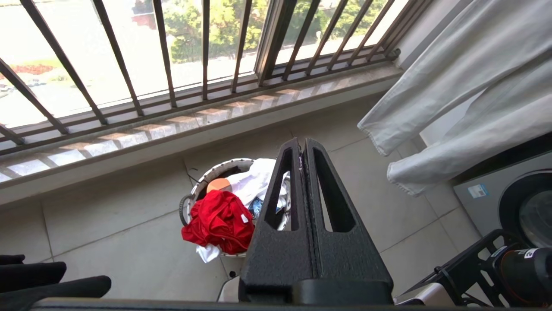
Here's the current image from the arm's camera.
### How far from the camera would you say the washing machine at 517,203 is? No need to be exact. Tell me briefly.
Maybe 54 inches.

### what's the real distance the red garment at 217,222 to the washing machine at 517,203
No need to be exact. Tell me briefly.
58 inches

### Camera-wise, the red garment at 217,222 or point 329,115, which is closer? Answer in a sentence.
The red garment at 217,222 is the nearer one.

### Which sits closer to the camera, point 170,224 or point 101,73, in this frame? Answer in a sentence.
That would be point 101,73.

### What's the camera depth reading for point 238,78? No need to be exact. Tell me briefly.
Depth: 49 inches.

